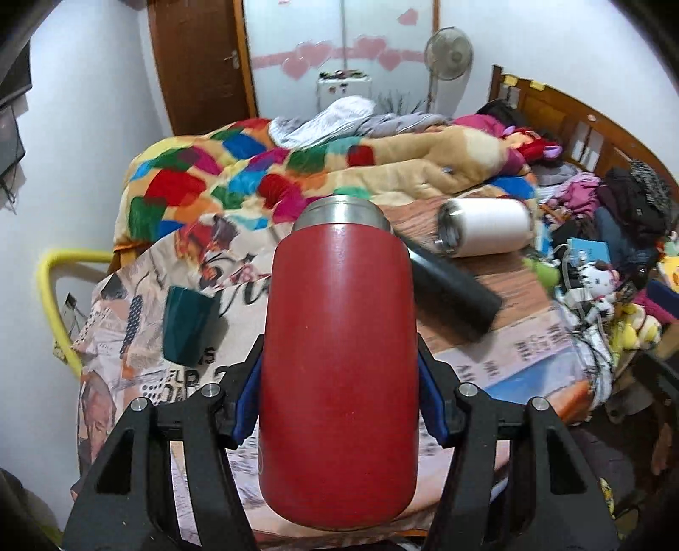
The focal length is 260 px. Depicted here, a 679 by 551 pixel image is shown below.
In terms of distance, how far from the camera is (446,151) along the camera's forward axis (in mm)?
616

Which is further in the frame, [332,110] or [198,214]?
[332,110]

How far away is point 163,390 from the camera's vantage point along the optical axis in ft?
1.02

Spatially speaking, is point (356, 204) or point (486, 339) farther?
point (486, 339)

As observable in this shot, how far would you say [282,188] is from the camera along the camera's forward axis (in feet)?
2.01

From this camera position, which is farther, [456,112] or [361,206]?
[456,112]

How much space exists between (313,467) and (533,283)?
0.41 metres

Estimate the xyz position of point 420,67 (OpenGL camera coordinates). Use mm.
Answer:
(658, 1703, -1587)

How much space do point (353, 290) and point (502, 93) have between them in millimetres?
1766

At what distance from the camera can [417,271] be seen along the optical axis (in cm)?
28.5

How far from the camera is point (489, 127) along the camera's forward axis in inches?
41.05

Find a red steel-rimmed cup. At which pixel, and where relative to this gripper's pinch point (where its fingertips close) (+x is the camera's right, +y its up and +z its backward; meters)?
[339, 360], offset (0.000, 0.008, 0.054)

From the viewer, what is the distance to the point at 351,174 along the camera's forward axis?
0.66 m

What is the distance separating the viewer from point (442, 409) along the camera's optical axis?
0.228 ft

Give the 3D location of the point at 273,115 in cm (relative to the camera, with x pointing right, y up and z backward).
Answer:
(-52.6, 123.1, -172.3)

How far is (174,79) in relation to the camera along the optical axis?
1.58 m

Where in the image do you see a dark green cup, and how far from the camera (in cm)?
[186, 326], 25.1 cm

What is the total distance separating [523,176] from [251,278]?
2.771 feet

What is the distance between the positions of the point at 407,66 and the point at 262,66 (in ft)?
3.75
